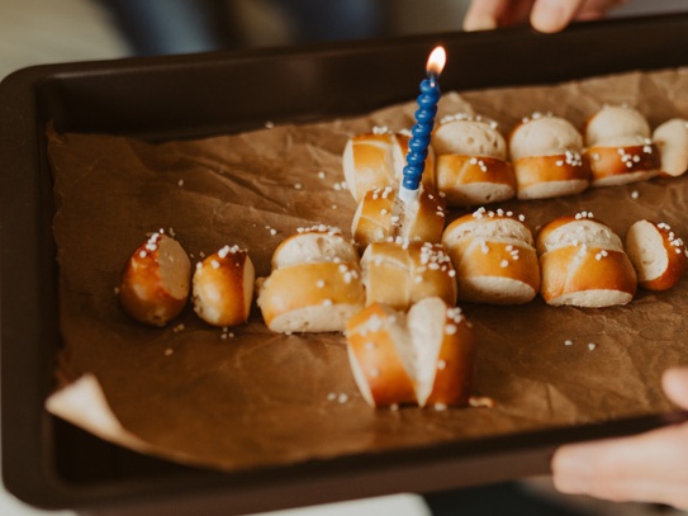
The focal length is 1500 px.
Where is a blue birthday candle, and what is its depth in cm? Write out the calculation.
Location: (422, 127)
Endpoints: (407, 200), (440, 46)
Size in pixels = √((440 - 407)² + (200 - 46)²) = 157 px
Actual size ≈ 6.6 cm
Distance from the camera = focal length × actual size / size in pixels = 1500 × 6.6 / 157 = 63.1 cm
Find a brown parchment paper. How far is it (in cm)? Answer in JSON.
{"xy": [521, 350], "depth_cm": 63.1}
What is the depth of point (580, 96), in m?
0.754
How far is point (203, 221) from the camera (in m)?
0.679
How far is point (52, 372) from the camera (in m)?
0.575
